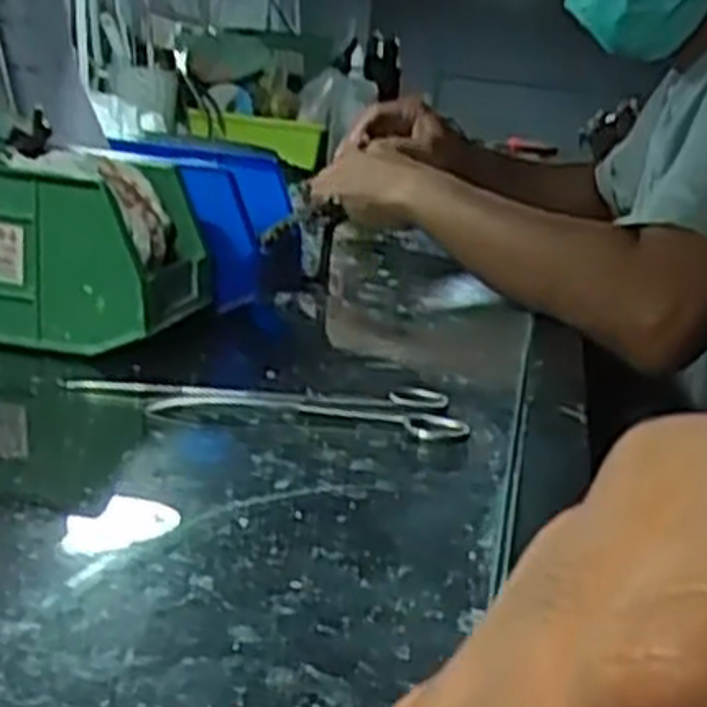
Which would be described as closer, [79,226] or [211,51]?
[79,226]

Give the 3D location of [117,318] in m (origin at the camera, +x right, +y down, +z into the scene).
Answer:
(-0.113, -0.016, 0.548)

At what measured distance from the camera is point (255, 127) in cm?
164.9

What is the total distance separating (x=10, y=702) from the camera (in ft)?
0.843

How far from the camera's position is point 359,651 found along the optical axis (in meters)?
0.295

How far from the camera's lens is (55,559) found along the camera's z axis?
1.107ft

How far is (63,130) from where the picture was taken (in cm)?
71.7

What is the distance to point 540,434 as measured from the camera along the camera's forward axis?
0.509 m

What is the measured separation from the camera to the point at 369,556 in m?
0.355

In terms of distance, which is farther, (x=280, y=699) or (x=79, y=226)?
(x=79, y=226)

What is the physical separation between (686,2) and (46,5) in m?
0.473

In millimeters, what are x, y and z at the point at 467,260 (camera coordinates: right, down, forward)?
(87, -68, 851)

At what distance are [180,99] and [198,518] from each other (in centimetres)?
129.4

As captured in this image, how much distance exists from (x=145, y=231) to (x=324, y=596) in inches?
11.12

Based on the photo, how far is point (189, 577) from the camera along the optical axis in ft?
1.076

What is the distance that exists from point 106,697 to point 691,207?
1.889 feet

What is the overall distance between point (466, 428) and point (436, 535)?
0.378 feet

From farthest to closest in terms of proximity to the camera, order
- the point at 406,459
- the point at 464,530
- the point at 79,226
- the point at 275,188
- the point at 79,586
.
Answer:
the point at 275,188, the point at 79,226, the point at 406,459, the point at 464,530, the point at 79,586

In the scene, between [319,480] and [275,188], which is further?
[275,188]

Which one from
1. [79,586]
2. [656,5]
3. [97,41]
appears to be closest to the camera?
[79,586]

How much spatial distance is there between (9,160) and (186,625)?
329 millimetres

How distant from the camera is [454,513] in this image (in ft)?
1.308

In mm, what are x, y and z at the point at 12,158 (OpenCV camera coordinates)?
(-162, -91, 556)
